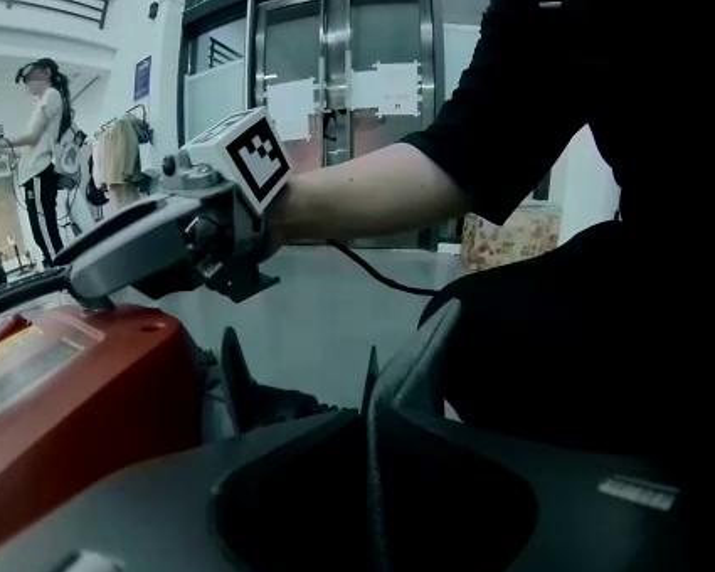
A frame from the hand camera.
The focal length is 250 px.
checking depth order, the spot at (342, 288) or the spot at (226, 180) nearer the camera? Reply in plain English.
The spot at (226, 180) is closest.
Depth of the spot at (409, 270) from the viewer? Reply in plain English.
Around 1.66 m.
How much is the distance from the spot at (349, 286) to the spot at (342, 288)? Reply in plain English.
About 0.04 m apart.
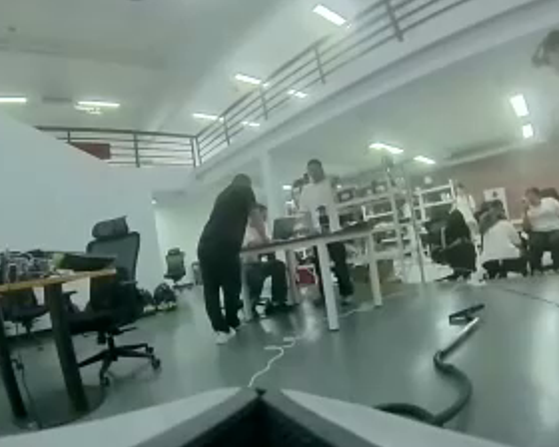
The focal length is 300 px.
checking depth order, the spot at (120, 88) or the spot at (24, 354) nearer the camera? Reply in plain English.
The spot at (24, 354) is closest.
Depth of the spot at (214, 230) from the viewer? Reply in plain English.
Around 2.49 m.
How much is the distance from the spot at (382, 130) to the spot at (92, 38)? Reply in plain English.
About 5.84 m apart.
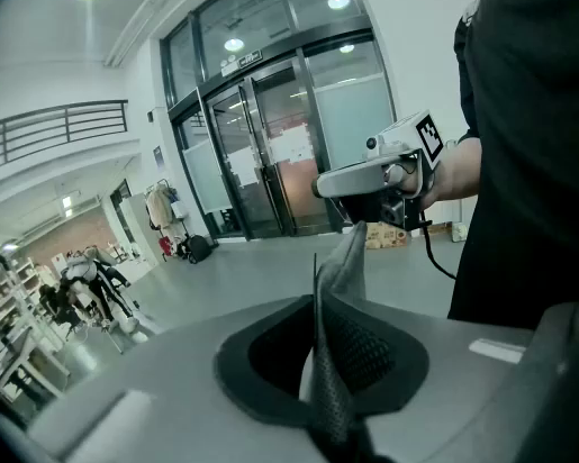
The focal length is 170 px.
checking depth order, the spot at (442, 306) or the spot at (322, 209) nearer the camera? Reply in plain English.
The spot at (442, 306) is closest.
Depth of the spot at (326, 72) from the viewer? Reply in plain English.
Around 1.49 m.
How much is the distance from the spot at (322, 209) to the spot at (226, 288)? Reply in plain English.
About 1.61 m apart.
